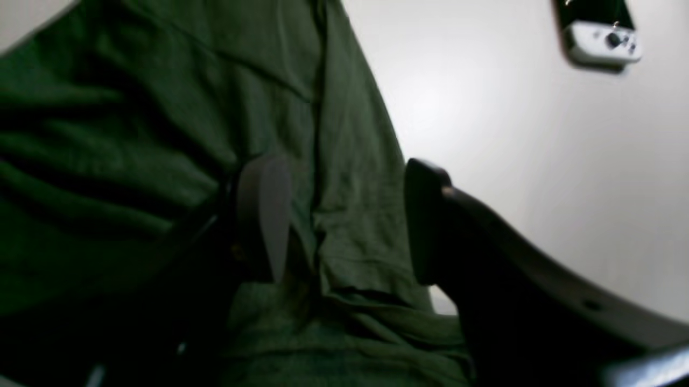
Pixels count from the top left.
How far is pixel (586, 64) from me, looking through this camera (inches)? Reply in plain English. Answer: The depth of pixel (586, 64) is 12.6 in.
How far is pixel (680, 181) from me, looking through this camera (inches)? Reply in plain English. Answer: The depth of pixel (680, 181) is 13.6 in.
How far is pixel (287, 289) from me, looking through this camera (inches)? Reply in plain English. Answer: The depth of pixel (287, 289) is 7.4 in.
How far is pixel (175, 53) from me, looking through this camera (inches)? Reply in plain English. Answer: The depth of pixel (175, 53) is 7.4 in.
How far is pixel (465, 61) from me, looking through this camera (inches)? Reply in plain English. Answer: The depth of pixel (465, 61) is 10.5 in.
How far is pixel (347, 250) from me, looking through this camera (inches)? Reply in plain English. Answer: The depth of pixel (347, 250) is 7.9 in.
